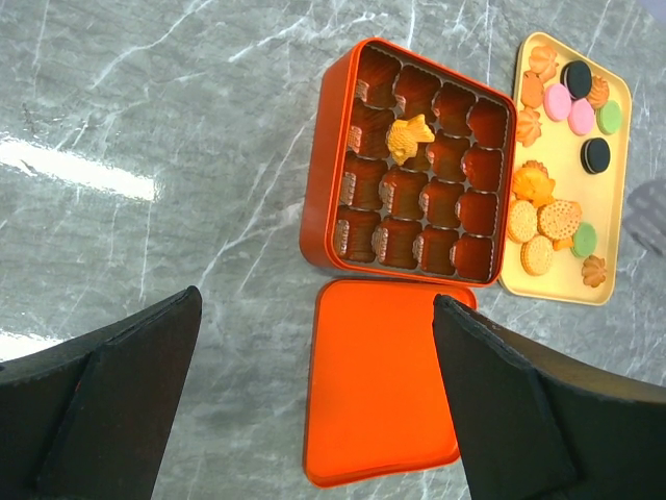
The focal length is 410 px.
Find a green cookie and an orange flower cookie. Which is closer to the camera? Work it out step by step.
Green cookie: at (586, 234), depth ≈ 51.9 cm
Orange flower cookie: at (537, 250), depth ≈ 47.1 cm
Comparison: 47.1 < 51.9
Answer: orange flower cookie
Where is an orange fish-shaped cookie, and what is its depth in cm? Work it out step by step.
Location: (408, 132)
Endpoints: (388, 147), (427, 127)
Apparent size = √((427 - 388)² + (147 - 127)²) = 44 px
Actual size ≈ 3.6 cm
Depth = focal length · actual size / apparent size = 410 · 3.6 / 44 = 33.5 cm
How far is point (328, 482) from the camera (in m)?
0.366
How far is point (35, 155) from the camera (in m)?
0.269
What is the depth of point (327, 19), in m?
0.363
